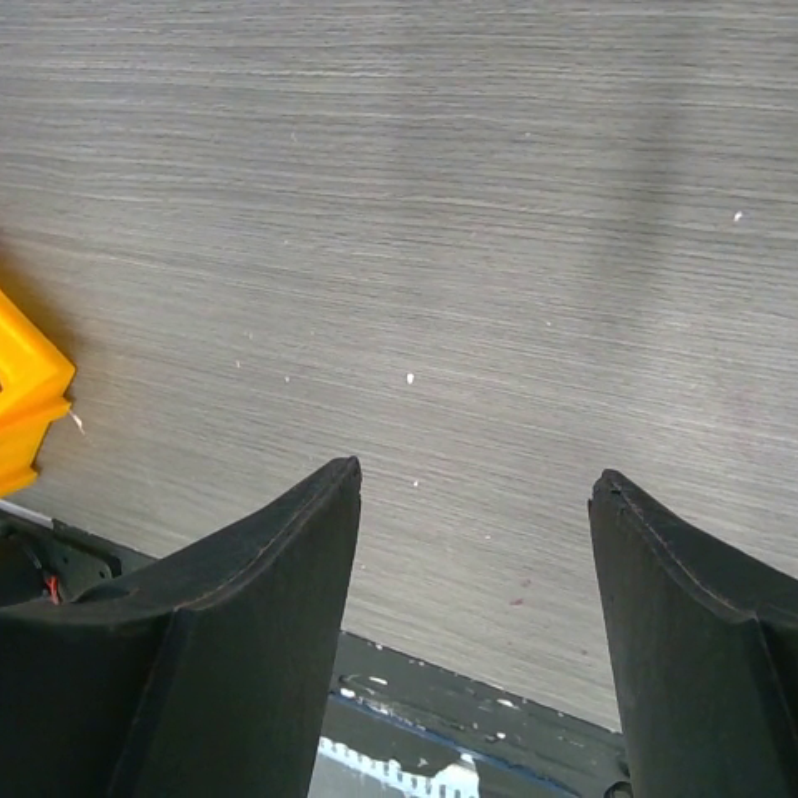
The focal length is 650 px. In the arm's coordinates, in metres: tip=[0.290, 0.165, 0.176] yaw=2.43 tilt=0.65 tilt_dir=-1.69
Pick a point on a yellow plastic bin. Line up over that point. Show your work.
Yellow plastic bin: pixel (10, 378)
Going straight down, the gripper lands at: (620, 326)
Gap right in the picture: about -0.356 m
Gap up in the picture: about -0.056 m
Picture right, in the arm's axes = (cos(yaw), sin(yaw)) = (cos(2.43), sin(2.43)) = (-0.757, 0.653)
Picture up, in the arm's axes = (-sin(yaw), cos(yaw)) = (-0.653, -0.757)
Move = gap right * picture right + gap up * picture up = -0.356 * (-0.757, 0.653) + (-0.056) * (-0.653, -0.757) = (0.306, -0.190) m
Goal = tip + move = (0.290, 0.165) + (0.306, -0.190) = (0.596, -0.025) m
Distance to move = sqrt(0.306^2 + (-0.190)^2) = 0.360 m
Lined up before the move (within 0.02 m)? 0.360 >= 0.02, so no
